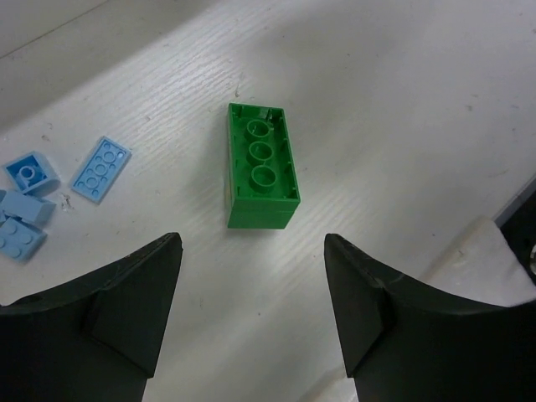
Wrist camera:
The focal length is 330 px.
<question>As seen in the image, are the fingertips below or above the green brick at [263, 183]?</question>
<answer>below</answer>
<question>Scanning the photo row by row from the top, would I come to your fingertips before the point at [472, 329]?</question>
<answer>yes</answer>
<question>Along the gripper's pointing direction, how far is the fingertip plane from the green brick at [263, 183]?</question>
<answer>3.1 cm</answer>
